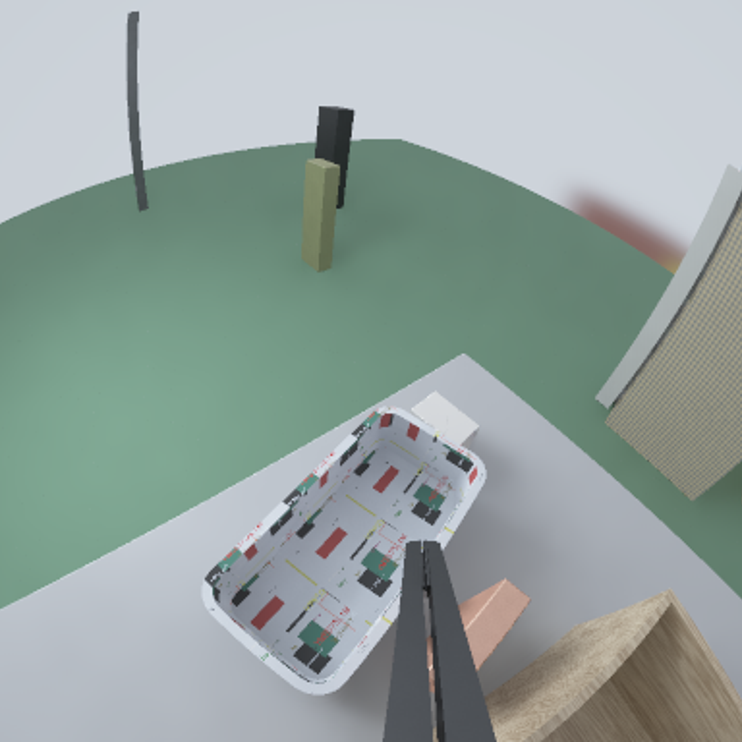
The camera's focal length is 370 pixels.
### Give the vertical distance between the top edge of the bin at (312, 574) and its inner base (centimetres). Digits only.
4.4

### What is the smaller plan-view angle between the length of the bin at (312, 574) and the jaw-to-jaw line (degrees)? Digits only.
56

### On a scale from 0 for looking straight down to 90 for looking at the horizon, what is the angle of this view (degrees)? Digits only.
45

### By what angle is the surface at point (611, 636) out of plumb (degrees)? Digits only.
0

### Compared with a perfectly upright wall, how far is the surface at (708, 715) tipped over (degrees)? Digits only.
0

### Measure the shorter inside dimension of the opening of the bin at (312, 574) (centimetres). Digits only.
7.7

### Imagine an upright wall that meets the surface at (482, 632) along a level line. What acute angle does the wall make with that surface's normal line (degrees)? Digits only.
1

